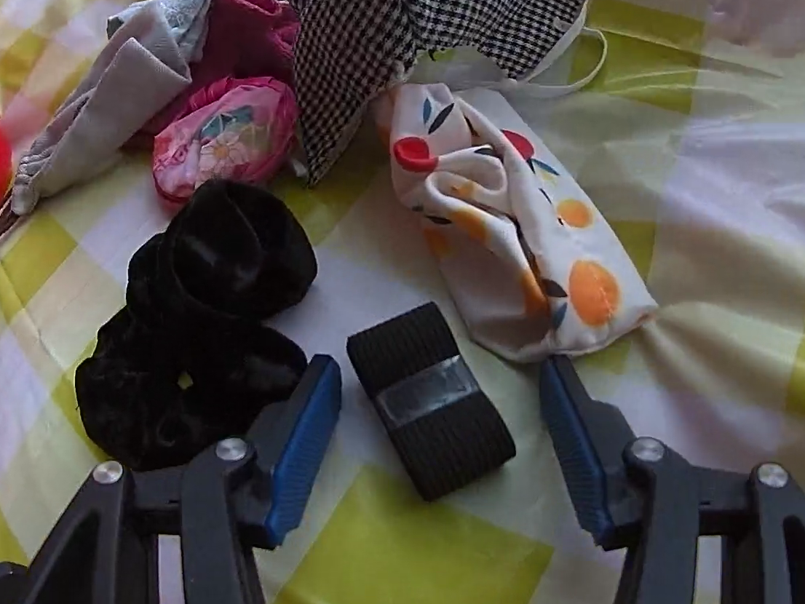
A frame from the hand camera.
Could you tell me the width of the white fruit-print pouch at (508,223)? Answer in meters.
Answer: Probably around 0.06 m.
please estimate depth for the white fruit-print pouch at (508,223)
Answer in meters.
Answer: The depth is 0.12 m.
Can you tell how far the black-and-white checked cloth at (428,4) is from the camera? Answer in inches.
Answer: I'd say 5 in.
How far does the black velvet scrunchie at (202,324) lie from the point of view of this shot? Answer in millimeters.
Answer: That's 105 mm.
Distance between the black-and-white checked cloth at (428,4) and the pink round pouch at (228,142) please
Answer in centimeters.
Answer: Best guess: 9 cm.
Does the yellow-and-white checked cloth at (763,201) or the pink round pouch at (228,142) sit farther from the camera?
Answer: That would be the pink round pouch.
